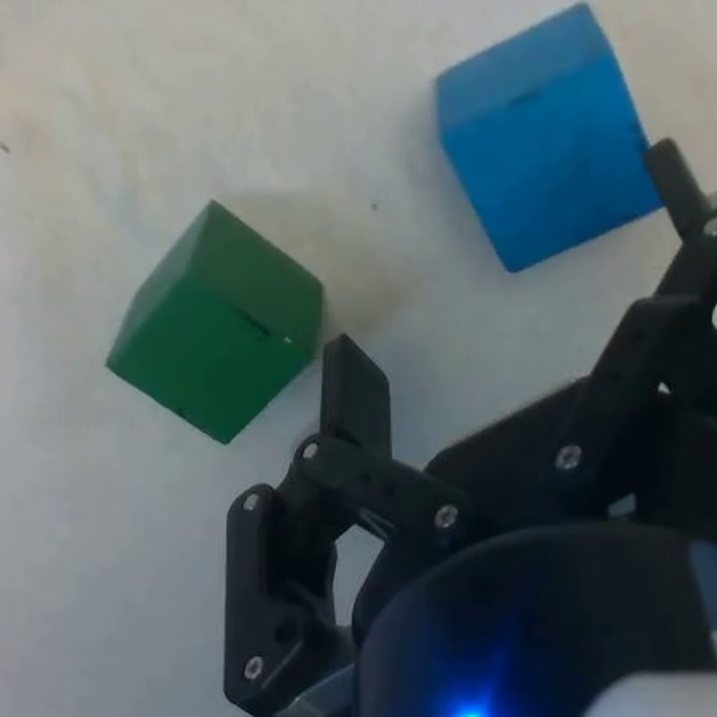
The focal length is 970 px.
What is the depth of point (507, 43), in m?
0.290
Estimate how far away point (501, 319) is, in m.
0.351
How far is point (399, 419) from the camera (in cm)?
38.0
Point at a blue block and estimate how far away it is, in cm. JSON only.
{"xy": [544, 139], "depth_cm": 26.1}
